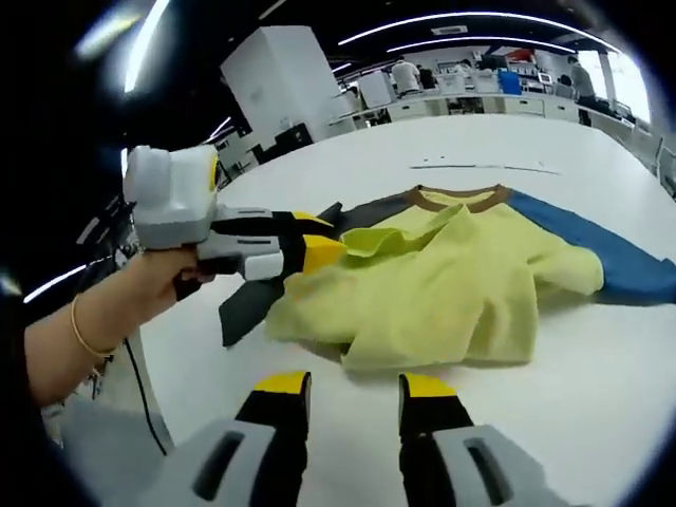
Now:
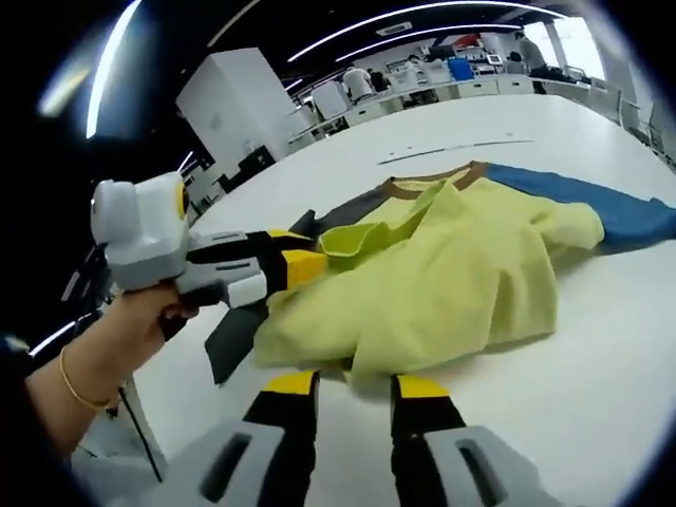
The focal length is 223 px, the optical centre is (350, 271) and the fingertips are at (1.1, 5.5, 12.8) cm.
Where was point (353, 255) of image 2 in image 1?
[369, 256]
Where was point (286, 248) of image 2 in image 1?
[308, 232]
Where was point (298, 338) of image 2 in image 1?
[307, 319]
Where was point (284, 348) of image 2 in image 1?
[293, 325]
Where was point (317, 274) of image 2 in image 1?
[333, 262]
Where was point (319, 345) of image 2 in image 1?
[324, 330]
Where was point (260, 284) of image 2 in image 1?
[277, 263]
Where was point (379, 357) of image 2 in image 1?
[373, 351]
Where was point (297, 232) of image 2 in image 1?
[321, 219]
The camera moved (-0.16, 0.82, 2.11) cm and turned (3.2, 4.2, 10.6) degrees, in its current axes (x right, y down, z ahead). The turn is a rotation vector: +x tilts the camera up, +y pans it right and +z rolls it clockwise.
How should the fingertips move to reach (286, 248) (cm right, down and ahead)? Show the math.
Match in image 1: (308, 232)
Lens distortion: small
Without the rotation = (308, 232) rotated by (-3.2, -4.2, -10.6) degrees = (286, 254)
Shift in y = 254 - 248 = 6 px, too small to triangulate
Estimated depth ≈ 20.6 cm
Right of the camera ≈ -6.1 cm
Down from the camera ≈ -2.1 cm
From the fingertips = (right, down, depth) - fingertips = (-6.1, -2.1, 20.6) - (1.1, 5.5, 12.8) = (-7.2, -7.6, 7.8) cm
Would the fingertips close on that exact spot? no
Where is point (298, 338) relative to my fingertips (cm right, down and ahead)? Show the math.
Match in image 1: (307, 319)
Lens distortion: small
Without the rotation = (307, 319) rotated by (-3.2, -4.2, -10.6) degrees = (300, 342)
Shift in y = 342 - 338 = 4 px, too small to triangulate
Estimated depth ≈ 15.6 cm
Right of the camera ≈ -3.8 cm
Down from the camera ≈ 5.0 cm
From the fingertips = (right, down, depth) - fingertips = (-3.8, 5.0, 15.6) - (1.1, 5.5, 12.8) = (-4.9, -0.5, 2.8) cm
Would the fingertips close on that exact spot? no
